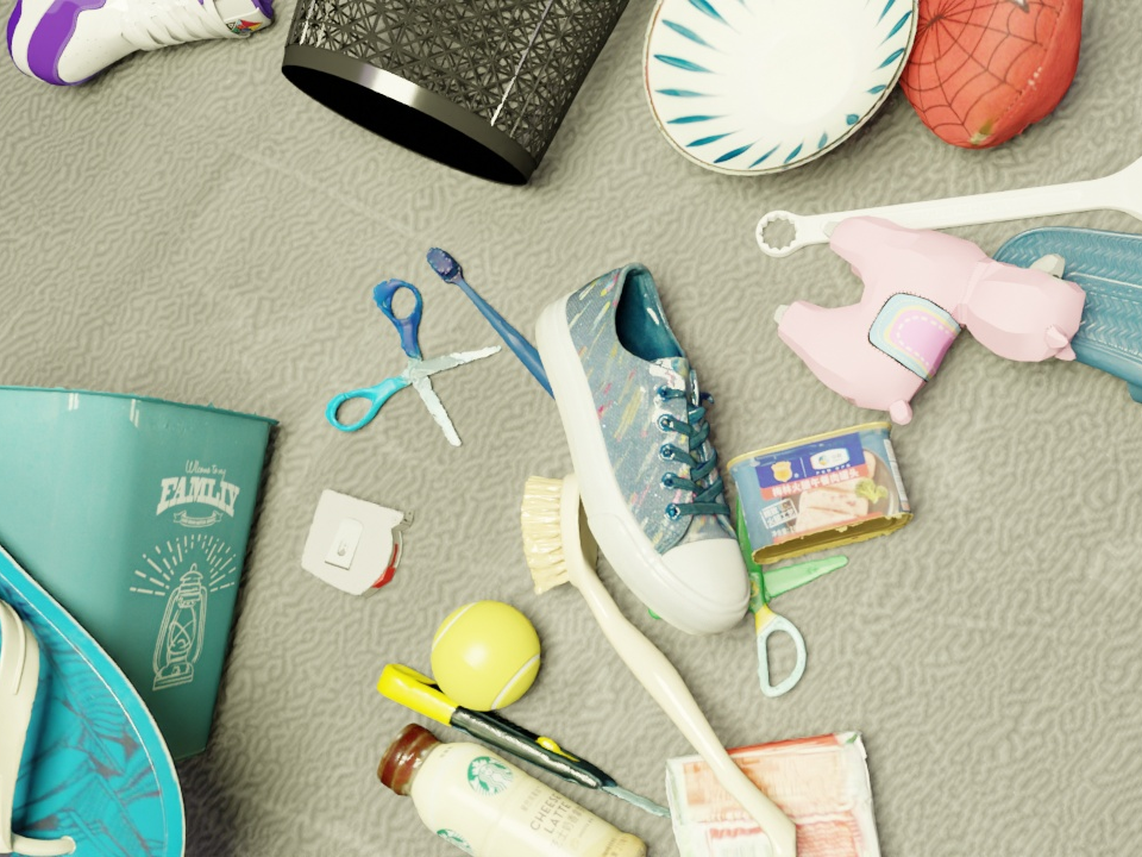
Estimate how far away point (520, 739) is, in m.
0.654
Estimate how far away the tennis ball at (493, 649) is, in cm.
65.8
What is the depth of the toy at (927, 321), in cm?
63.1
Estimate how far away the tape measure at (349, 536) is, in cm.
71.1
